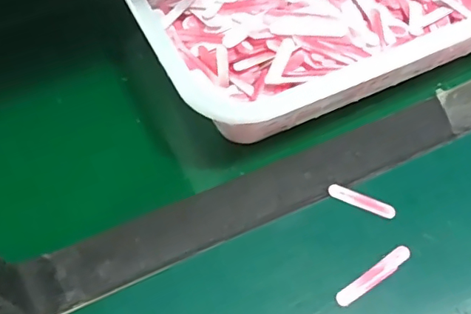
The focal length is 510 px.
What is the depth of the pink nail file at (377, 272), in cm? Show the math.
Endpoints: (338, 304), (409, 249)
True span ≈ 6.2 cm
Apparent span = √((409 − 338)² + (304 − 249)²) = 90 px
Distance from the camera = focal length × true span ÷ apparent span = 510 × 6.2 ÷ 90 = 35.1 cm
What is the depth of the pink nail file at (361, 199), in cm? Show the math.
Endpoints: (328, 188), (395, 214)
True span ≈ 5.4 cm
Apparent span = √((395 − 328)² + (214 − 188)²) = 72 px
Distance from the camera = focal length × true span ÷ apparent span = 510 × 5.4 ÷ 72 = 38.2 cm
